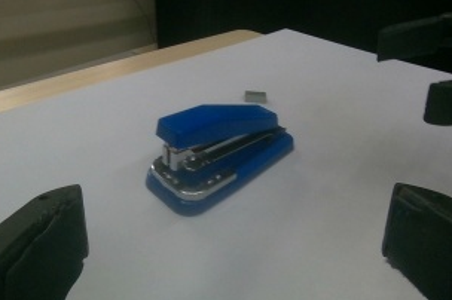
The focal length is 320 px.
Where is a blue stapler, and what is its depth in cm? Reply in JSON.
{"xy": [225, 140], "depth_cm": 24.0}
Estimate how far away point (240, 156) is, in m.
0.255
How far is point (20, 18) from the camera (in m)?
1.252
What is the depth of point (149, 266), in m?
0.192
